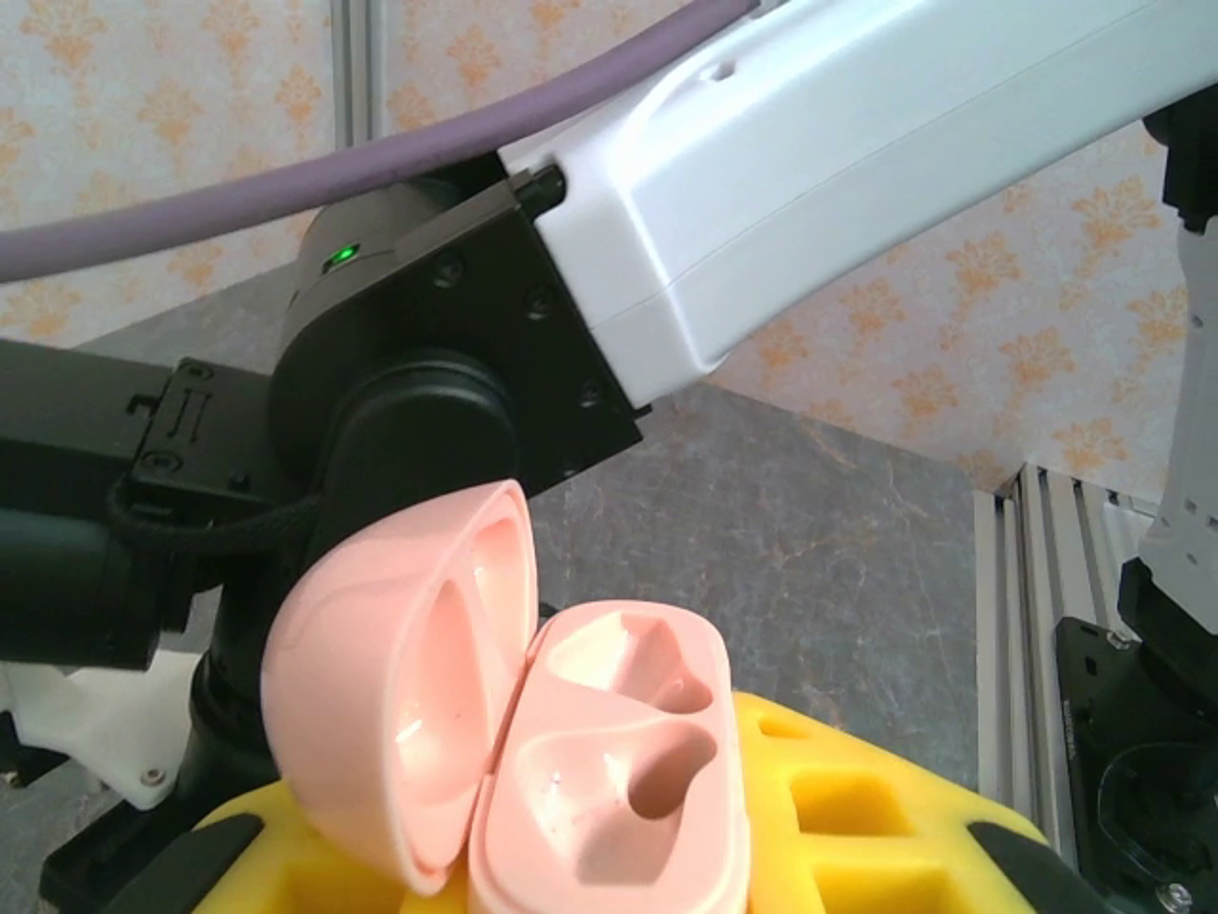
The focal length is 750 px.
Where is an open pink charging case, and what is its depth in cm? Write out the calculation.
Pixel: (571, 762)
Endpoints: (263, 697), (729, 697)
Size in the image = 729 − 263 = 466 px
True size ≈ 4.2 cm
Depth = focal length × true size ÷ size in the image = 750 × 4.2 ÷ 466 = 6.8 cm
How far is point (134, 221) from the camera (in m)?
0.12
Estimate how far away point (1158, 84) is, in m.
0.15
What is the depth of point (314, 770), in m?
0.05
